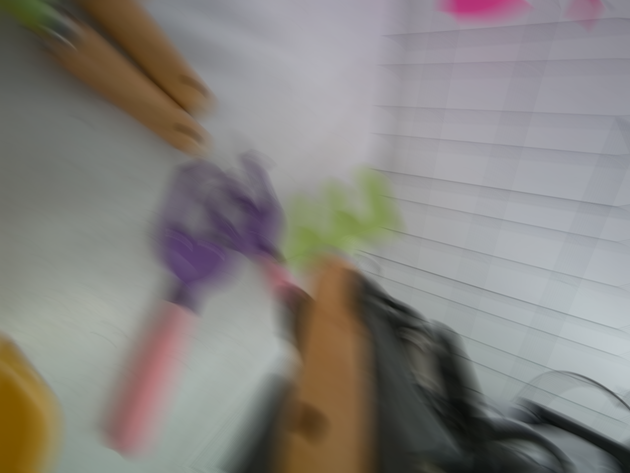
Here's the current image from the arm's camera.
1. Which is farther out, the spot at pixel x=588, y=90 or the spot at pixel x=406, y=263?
spot at pixel x=406, y=263
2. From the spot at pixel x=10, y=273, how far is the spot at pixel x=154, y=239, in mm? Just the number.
75
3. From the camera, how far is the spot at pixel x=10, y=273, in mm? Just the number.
138
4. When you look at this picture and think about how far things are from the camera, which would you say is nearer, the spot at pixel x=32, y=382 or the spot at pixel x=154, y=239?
spot at pixel x=32, y=382
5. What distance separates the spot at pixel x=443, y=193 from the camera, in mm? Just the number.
631
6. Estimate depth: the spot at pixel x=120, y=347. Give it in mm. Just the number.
198
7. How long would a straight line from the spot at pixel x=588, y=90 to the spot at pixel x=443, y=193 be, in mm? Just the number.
288
